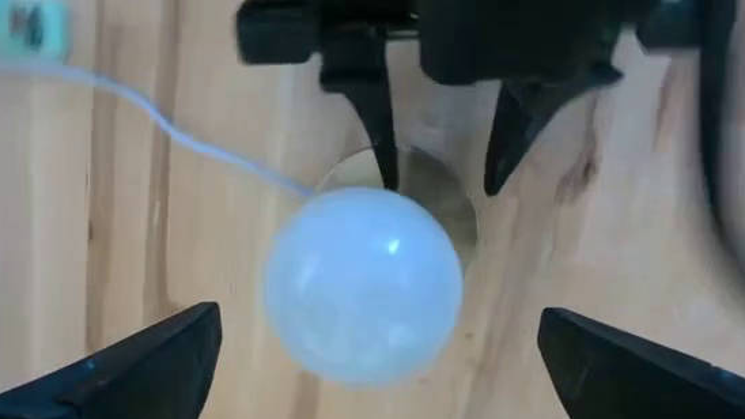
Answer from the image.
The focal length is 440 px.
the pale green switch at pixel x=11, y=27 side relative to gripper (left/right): left
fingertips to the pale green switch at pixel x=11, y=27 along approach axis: 185 millimeters
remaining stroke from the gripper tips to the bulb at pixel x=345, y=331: 12 millimeters
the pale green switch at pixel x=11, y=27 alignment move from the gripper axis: left by 195 millimeters, up by 90 millimeters
